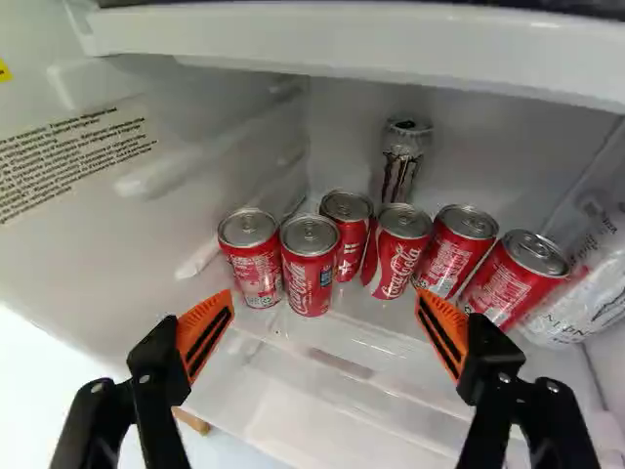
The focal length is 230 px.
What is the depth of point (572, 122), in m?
0.256
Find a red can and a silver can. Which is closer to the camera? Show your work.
Red can: pixel (402, 229), depth ≈ 21.8 cm
Silver can: pixel (406, 136), depth ≈ 26.3 cm
Comparison: 21.8 < 26.3
Closer: red can
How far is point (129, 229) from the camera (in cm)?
14.8
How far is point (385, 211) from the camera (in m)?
0.234
